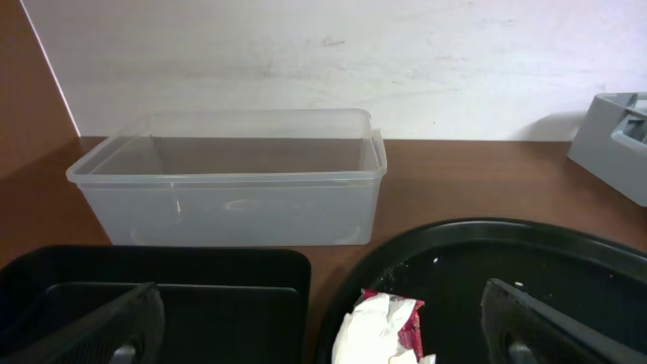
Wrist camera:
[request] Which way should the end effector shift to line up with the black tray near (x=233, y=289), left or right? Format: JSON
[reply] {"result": "left"}
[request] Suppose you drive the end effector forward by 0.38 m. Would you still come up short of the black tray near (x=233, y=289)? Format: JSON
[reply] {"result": false}
